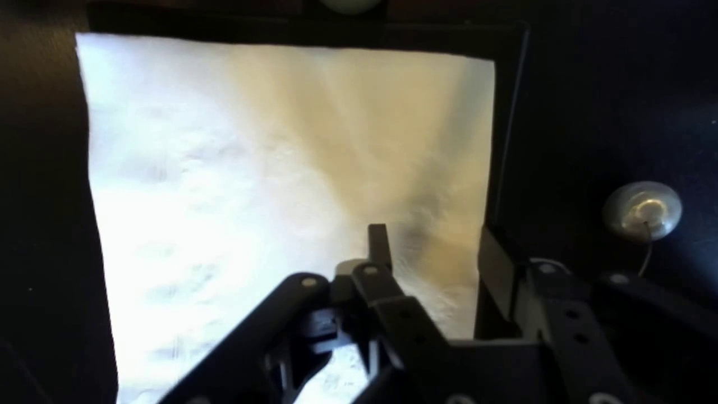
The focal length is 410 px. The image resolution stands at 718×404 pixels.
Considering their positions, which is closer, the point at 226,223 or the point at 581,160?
the point at 226,223

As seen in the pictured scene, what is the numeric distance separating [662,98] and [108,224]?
309mm

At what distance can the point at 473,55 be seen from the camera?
20.8 centimetres

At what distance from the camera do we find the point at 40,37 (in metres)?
0.247

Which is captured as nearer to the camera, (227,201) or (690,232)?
(227,201)

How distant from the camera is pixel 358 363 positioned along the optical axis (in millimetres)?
200

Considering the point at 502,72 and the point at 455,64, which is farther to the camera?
the point at 502,72

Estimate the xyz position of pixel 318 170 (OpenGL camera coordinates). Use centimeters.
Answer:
(-1.8, 1.4, -17.5)

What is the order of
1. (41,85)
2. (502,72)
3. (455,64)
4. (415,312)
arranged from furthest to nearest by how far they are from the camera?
(41,85) > (502,72) > (455,64) > (415,312)

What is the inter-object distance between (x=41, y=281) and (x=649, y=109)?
0.419 m

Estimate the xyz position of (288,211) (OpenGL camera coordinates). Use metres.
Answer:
(-0.032, -0.003, -0.179)

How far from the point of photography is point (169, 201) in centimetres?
17.4

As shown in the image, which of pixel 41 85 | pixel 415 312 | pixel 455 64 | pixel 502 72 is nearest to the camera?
pixel 415 312

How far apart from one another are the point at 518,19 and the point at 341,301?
0.207 metres

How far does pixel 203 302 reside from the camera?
0.611 ft

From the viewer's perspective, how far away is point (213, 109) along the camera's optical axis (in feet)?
0.549

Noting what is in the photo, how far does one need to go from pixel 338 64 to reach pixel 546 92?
151 millimetres

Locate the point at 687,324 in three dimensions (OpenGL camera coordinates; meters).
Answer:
(0.079, -0.029, -0.099)

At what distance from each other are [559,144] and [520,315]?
166mm

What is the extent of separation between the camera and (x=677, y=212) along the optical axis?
0.246m

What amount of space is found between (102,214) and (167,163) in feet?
0.115

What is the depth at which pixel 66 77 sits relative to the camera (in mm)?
253

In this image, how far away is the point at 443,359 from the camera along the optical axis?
0.081 meters
